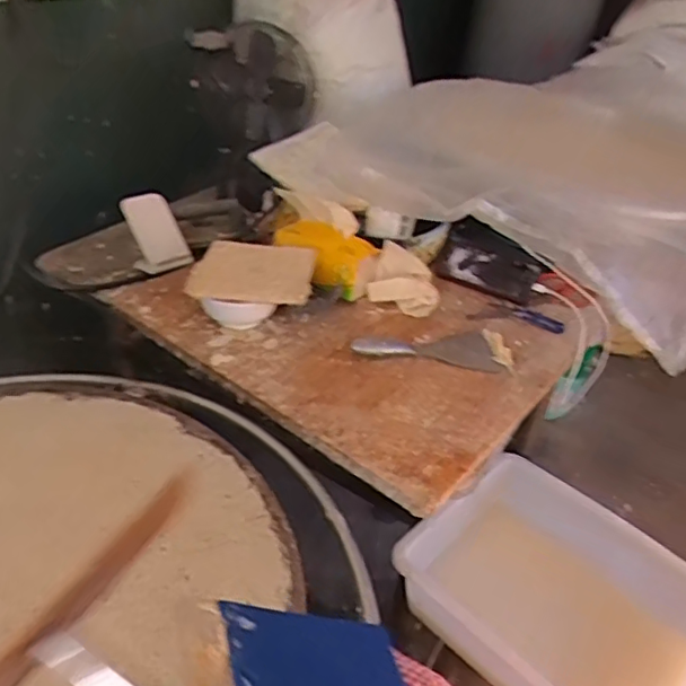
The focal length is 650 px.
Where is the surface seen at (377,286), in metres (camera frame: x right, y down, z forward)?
(0.054, -0.089, 1.014)

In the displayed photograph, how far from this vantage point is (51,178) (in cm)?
111.0

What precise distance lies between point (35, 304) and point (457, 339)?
2.611ft

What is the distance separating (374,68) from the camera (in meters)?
1.373

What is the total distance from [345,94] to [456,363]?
27.93 inches

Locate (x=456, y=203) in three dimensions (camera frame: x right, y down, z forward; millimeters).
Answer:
(176, -216, 1006)

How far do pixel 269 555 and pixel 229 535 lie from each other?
45 millimetres

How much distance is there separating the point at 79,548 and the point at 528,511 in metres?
0.613

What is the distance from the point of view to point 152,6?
1.054m

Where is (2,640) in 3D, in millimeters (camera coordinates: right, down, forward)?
(-272, 237, 518)

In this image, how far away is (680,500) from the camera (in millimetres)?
1505

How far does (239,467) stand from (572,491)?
1.600 feet

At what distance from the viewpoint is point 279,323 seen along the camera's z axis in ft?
3.124

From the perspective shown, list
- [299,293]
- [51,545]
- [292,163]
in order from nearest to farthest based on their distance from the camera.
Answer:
[51,545] < [299,293] < [292,163]

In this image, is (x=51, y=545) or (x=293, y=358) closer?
(x=51, y=545)

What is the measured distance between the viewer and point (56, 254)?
1.109 metres

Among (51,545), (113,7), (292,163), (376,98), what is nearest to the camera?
(51,545)

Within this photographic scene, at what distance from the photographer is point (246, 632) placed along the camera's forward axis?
0.361 metres

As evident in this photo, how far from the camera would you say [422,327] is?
97.0 cm

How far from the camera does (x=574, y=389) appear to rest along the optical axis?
161.7 centimetres

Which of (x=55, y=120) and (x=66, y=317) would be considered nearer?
(x=55, y=120)

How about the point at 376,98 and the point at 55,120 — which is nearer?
the point at 55,120

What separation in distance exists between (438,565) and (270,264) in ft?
1.530
